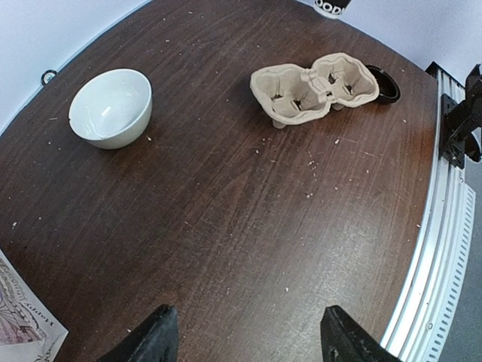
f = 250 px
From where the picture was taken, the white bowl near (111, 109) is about 12.5 in away.
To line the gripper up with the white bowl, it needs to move 7.9 in to the left.
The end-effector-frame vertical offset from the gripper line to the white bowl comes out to 2.3 in up.
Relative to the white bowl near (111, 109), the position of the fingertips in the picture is lower.
